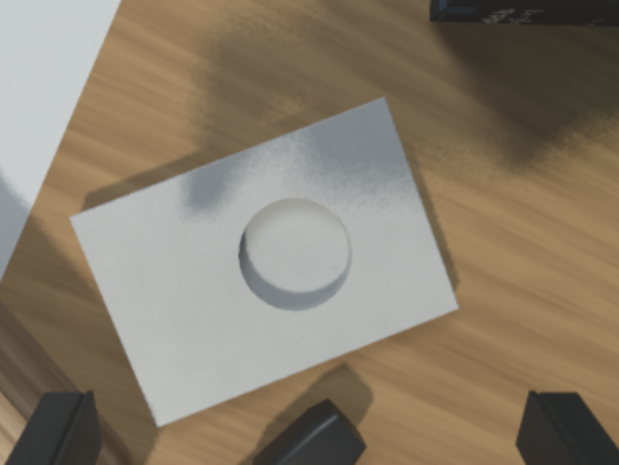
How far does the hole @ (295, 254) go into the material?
0.2 inches
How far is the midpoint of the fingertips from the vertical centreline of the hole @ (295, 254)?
0.9 inches
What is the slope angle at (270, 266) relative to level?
0°
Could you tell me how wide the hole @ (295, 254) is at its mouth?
1.2 inches
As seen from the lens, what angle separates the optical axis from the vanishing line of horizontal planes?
82°
